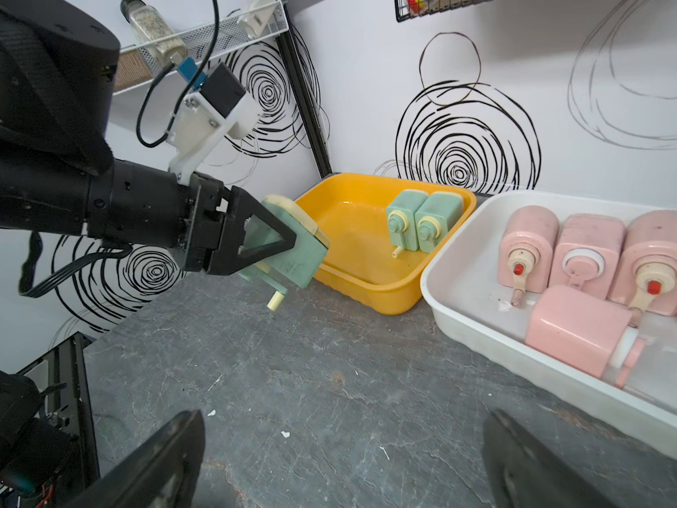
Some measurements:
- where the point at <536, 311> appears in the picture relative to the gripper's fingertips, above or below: Above.
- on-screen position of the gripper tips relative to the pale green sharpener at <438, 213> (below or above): Below.
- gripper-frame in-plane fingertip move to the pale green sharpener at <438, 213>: Right 0.14 meters, then down 0.05 meters.
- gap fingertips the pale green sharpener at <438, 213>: 0.38 meters.
